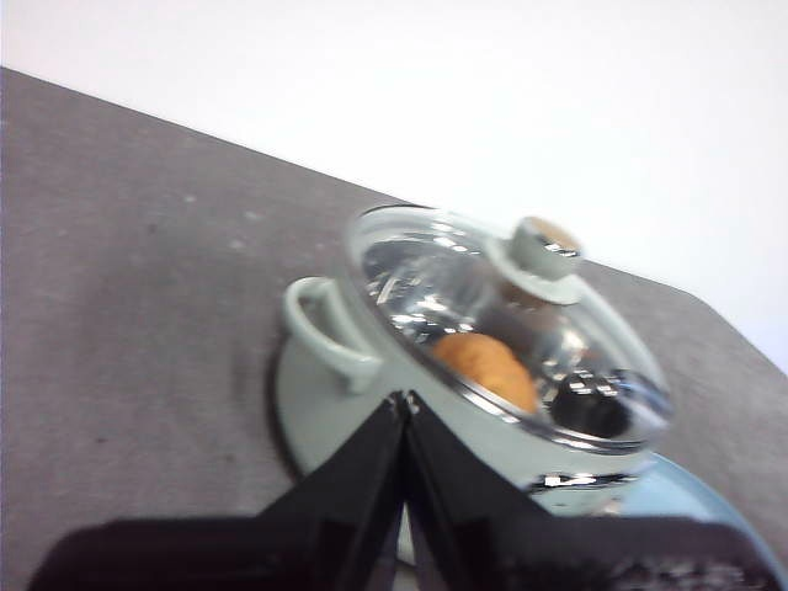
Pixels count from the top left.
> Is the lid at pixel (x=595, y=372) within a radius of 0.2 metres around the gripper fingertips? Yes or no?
No
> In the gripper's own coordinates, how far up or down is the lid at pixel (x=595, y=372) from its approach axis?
0.129 metres down
